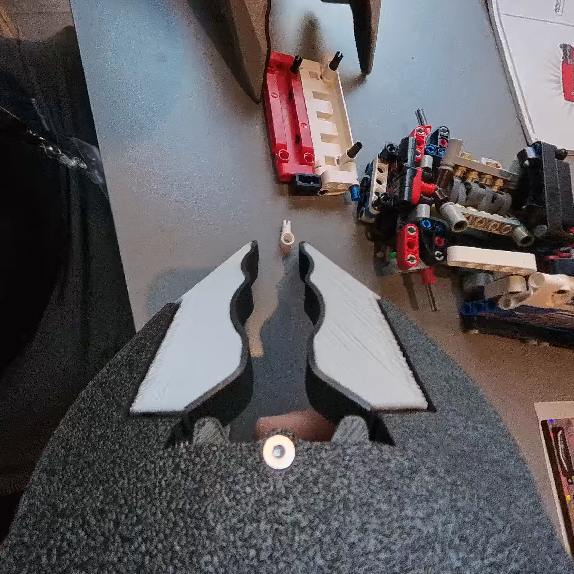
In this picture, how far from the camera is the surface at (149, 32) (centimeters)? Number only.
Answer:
16.6
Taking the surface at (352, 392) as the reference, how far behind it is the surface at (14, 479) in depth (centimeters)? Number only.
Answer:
12.9
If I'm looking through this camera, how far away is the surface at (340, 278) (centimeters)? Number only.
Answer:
10.7
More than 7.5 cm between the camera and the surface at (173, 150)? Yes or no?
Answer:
yes
